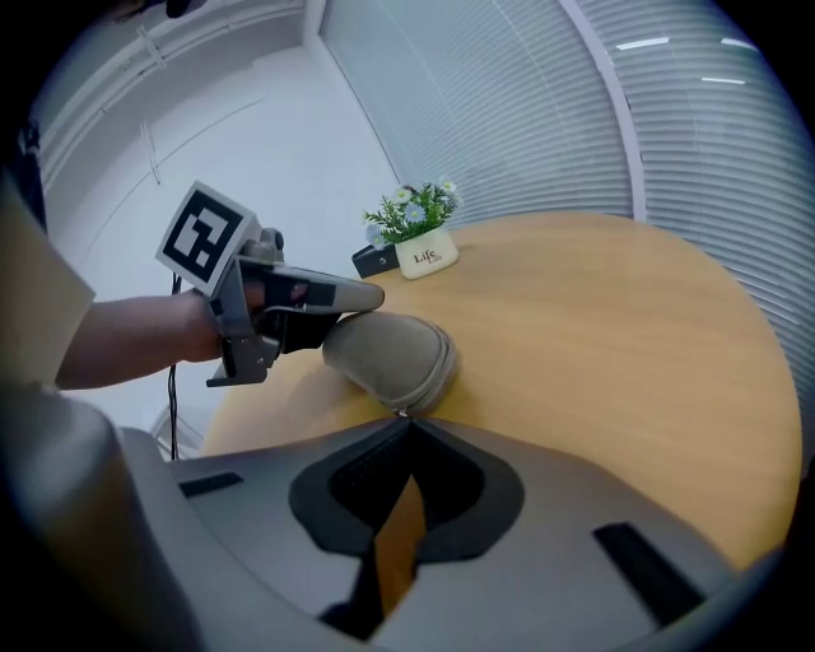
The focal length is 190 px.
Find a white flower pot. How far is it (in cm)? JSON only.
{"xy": [431, 252], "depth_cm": 35.6}
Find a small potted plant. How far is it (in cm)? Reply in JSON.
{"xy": [411, 218], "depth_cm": 29.5}
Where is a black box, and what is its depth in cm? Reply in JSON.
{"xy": [369, 261], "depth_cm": 56.8}
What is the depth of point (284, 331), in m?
0.185
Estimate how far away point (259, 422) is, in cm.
21.0
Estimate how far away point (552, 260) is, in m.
0.233
